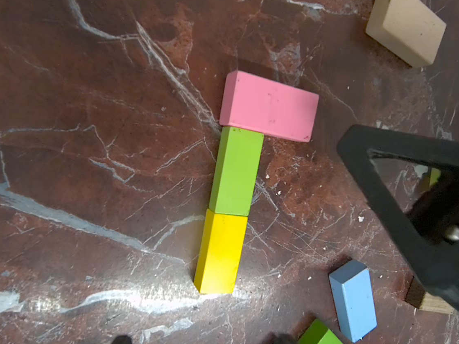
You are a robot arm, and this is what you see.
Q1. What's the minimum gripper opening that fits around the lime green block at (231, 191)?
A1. 1.0 inches

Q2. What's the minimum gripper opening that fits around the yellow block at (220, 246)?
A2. 1.1 inches

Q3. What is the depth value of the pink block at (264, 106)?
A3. 6.5 inches

